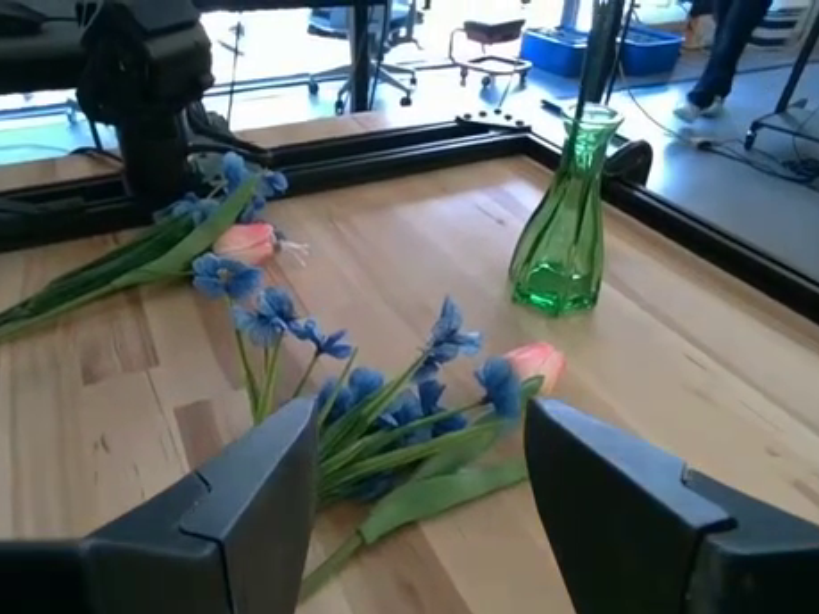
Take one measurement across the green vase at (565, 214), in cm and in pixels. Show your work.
Real span ~ 13.2 cm
Endpoints: (549, 312), (583, 106)
Apparent span = sqrt((583 - 549)**2 + (312 - 106)**2) = 209 px
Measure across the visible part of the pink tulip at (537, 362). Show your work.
Real span ~ 2.5 cm
Endpoints: (522, 347), (555, 380)
Apparent span = sqrt((555 - 522)**2 + (380 - 347)**2) = 47 px
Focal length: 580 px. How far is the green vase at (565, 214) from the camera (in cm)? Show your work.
Depth = focal length * real span / apparent span = 580 * 13.2 / 209 = 36.6 cm
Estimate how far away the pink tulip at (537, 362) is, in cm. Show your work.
Depth = focal length * real span / apparent span = 580 * 2.5 / 47 = 30.9 cm
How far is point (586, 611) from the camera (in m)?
0.08
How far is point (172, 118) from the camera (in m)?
0.44
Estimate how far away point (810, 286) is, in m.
0.40
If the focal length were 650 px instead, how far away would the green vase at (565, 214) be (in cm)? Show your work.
Depth = focal length * real span / apparent span = 650 * 13.2 / 209 = 41.1 cm
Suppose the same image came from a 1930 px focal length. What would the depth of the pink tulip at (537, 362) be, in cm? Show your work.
Depth = focal length * real span / apparent span = 1930 * 2.5 / 47 = 102.7 cm
